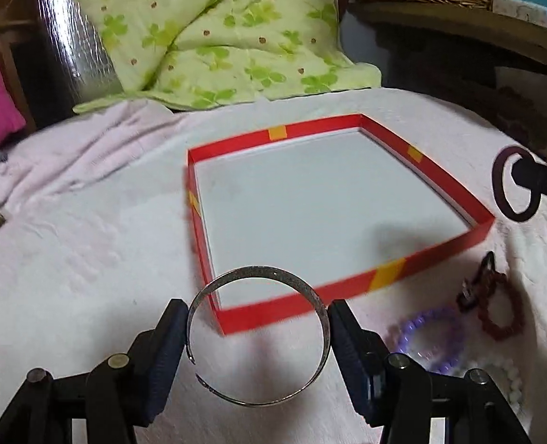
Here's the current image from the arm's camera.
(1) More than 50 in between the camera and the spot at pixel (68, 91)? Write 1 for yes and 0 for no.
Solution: 0
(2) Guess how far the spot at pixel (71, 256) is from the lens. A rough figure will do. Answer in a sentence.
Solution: It's 11 in away.
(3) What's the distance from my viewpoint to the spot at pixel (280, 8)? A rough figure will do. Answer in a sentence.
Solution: Its depth is about 28 in.
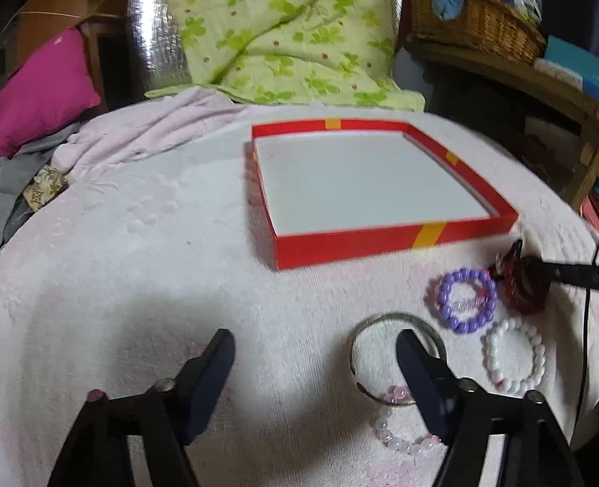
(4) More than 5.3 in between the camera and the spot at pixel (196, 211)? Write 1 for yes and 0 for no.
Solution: 1
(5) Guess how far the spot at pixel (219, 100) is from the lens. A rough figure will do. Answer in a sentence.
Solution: It's 20 in away.
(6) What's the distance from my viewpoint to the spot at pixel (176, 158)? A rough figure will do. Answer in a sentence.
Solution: Its depth is about 14 in.
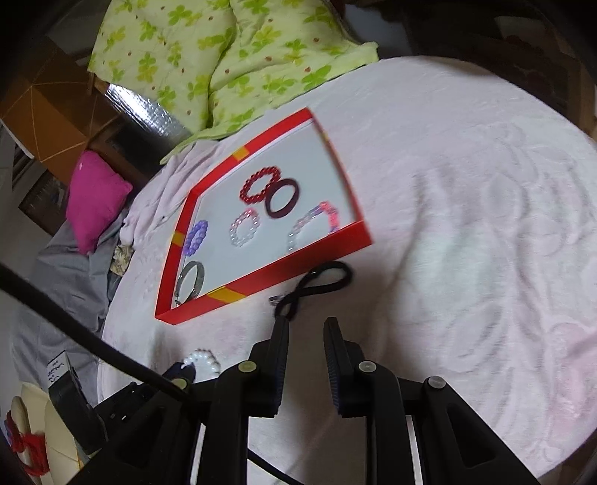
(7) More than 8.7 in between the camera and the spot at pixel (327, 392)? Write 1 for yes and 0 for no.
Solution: 0
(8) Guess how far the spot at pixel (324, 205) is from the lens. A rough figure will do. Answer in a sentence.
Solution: It's 8 in away.
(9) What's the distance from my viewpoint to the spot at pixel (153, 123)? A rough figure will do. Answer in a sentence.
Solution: Its depth is about 30 in.
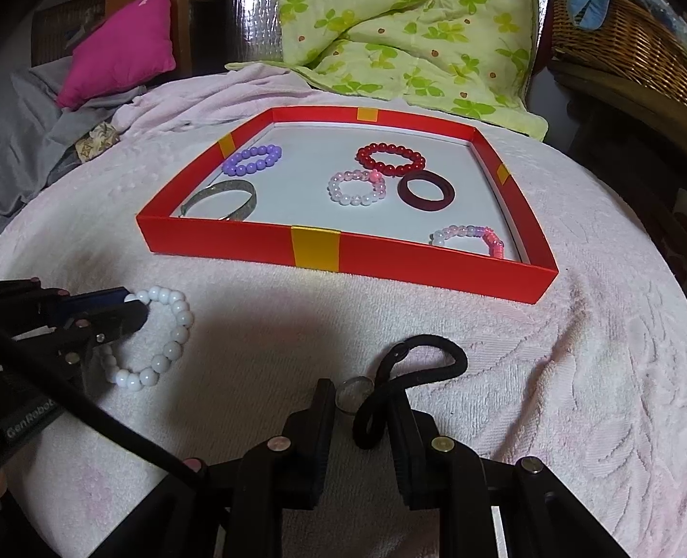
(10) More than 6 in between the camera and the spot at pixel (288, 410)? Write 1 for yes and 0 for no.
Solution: 0
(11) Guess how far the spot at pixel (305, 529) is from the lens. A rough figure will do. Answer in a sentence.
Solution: It's 3 in away.
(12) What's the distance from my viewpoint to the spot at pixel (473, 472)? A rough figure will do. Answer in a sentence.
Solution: Its depth is about 2 in.
